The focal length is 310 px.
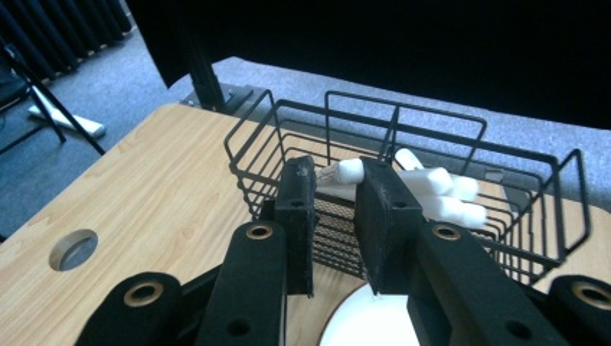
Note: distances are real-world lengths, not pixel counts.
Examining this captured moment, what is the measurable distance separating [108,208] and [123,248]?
66 millimetres

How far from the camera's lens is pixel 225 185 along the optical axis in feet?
1.237

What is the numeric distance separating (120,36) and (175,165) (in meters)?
2.123

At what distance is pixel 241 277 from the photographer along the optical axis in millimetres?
58

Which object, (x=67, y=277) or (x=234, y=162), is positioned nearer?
(x=234, y=162)

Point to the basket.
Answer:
(248, 163)

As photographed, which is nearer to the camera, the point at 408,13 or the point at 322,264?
the point at 322,264

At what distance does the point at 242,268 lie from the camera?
60 mm

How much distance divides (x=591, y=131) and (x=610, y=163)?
0.556ft

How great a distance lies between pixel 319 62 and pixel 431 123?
0.532 m

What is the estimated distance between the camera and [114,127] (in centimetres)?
146.3

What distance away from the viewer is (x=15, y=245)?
34.3 centimetres

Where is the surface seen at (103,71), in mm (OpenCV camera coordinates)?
(-1189, -601, 1823)

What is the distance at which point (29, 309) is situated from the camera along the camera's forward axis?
11.62 inches

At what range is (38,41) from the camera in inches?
65.27

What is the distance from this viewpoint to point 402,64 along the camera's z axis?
108.8 cm

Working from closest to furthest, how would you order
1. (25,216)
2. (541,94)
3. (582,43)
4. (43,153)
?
1. (582,43)
2. (541,94)
3. (25,216)
4. (43,153)

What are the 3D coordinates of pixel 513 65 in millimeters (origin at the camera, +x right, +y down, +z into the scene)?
(630, -328, 940)
